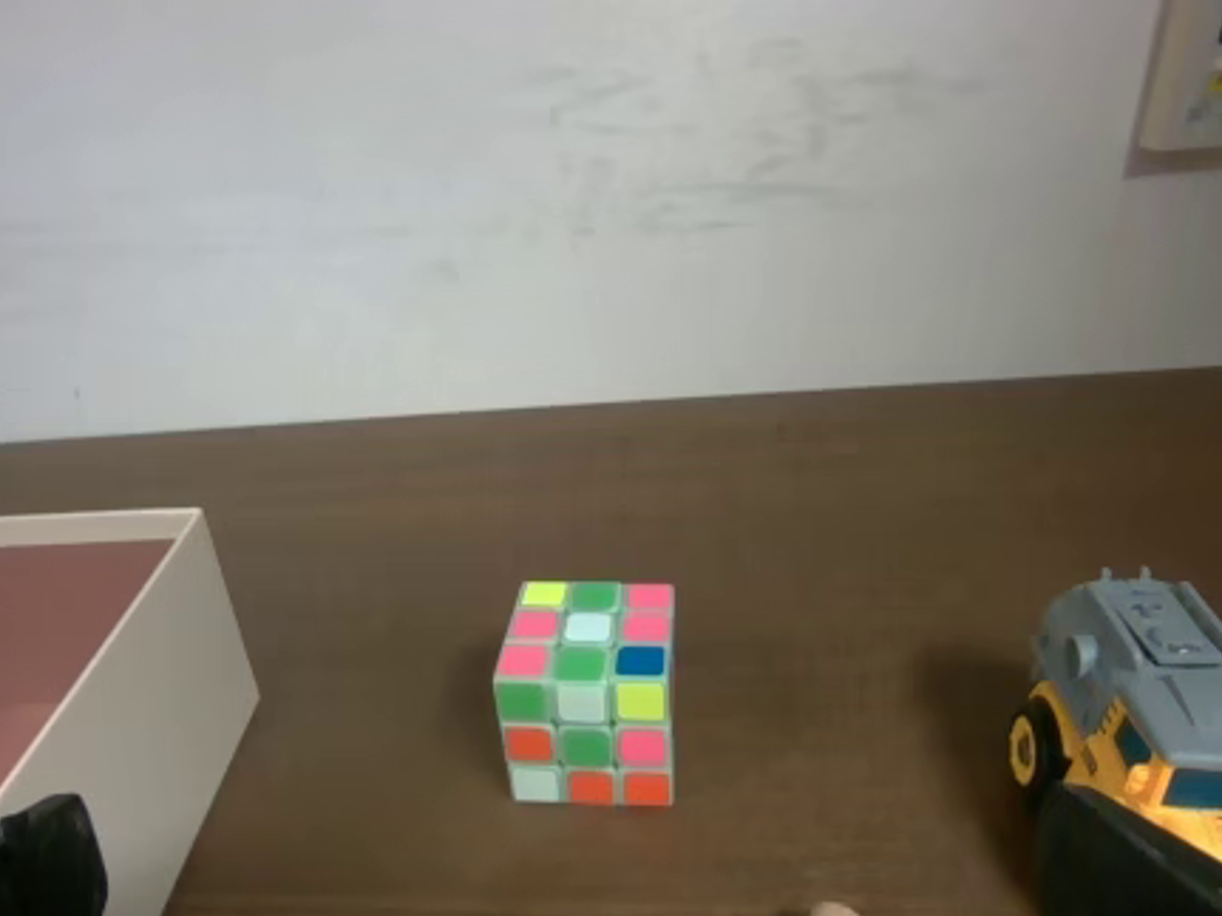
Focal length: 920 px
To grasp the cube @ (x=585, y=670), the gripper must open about fifty-six millimetres.
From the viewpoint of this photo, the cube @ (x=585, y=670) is two hundred ninety-seven millimetres away.
